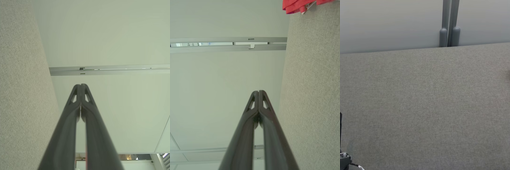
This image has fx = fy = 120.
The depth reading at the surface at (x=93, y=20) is 60.5 cm.
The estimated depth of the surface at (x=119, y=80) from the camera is 78.3 cm.
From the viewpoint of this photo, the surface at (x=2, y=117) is 18.6 cm away.
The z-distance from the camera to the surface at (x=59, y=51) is 69.5 cm.
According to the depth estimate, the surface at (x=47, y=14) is 59.2 cm from the camera.
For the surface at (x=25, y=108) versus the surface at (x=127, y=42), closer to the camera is the surface at (x=25, y=108).
